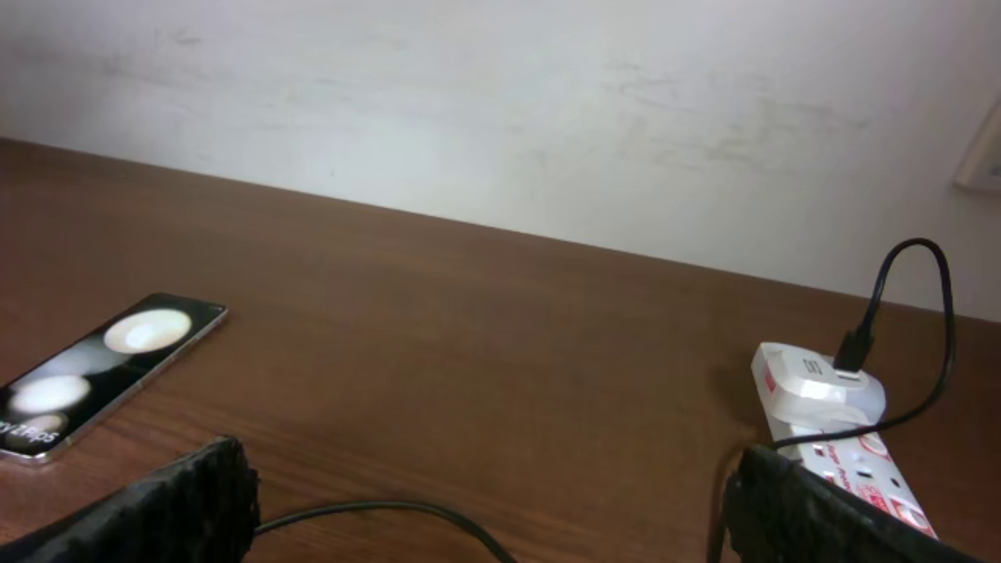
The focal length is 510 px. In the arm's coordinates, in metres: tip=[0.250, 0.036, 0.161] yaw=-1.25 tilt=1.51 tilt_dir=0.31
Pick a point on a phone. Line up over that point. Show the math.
Phone: pixel (71, 390)
Going straight down, the gripper lands: below the image
Offset right in the image ≈ -0.259 m
Offset up in the image ≈ 0.181 m
Image right, in the arm's axes = (cos(yaw), sin(yaw)) = (cos(-1.25), sin(-1.25)) = (0.315, -0.949)
Image up, in the arm's axes = (-sin(yaw), cos(yaw)) = (0.949, 0.315)
Move = offset right · image right + offset up · image up = -0.259 · (0.315, -0.949) + 0.181 · (0.949, 0.315) = (0.090, 0.303) m
New position = tip + move = (0.250, 0.036) + (0.090, 0.303) = (0.340, 0.339) m
Length of the move = √(0.090² + 0.303²) = 0.316 m
Lined up before moving (within 0.02 m)? 0.316 ≥ 0.02, so no
